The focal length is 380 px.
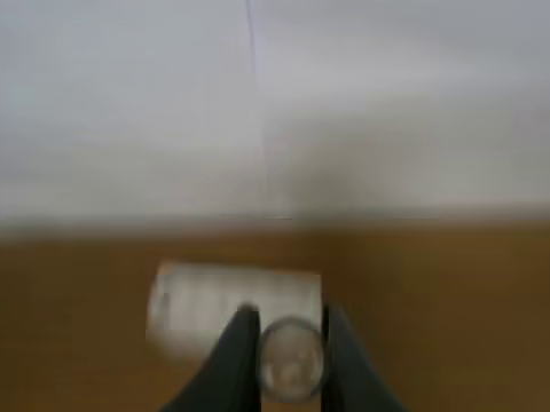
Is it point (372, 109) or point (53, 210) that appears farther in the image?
point (53, 210)

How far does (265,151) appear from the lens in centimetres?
41.6

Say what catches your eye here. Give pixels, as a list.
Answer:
- clear test tube [291, 359]

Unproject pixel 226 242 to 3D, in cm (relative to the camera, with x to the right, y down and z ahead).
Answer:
(-7.0, 5.2, 54.6)

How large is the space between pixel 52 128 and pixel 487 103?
43.9 centimetres

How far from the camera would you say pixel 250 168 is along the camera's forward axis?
439 mm

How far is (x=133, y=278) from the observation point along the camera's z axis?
52.2cm

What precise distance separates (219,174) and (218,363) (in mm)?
388

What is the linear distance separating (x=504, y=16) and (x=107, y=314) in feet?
1.76

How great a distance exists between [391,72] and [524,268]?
0.34 metres

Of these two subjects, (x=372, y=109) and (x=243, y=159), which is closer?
(x=372, y=109)

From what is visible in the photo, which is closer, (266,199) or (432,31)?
(432,31)

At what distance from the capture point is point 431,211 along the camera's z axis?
0.50 metres

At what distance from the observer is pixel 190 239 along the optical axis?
55.4 centimetres

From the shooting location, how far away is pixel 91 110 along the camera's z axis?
1.232ft

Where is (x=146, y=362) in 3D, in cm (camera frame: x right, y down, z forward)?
(-15.3, 18.7, 45.0)

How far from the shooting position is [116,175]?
1.494ft

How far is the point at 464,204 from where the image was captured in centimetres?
48.3
